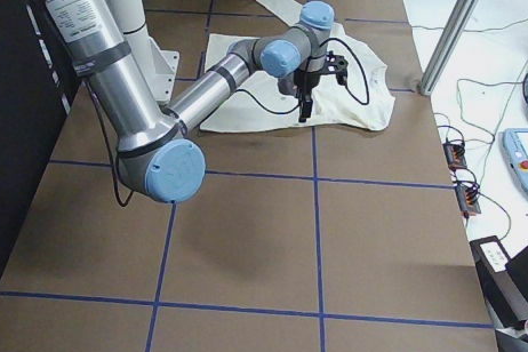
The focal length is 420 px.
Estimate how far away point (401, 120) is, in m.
1.373
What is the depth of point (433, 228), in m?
1.150
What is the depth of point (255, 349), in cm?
96.1
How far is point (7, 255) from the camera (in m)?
1.113
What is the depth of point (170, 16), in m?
1.699
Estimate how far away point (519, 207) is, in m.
1.305
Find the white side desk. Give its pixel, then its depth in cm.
(477, 86), 162.1 cm
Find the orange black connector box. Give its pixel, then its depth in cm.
(454, 152), 138.3 cm
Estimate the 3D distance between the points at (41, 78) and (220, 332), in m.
0.918
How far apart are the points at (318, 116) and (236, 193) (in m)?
0.389
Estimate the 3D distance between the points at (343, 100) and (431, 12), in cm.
87.8
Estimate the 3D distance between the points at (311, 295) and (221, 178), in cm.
41.8
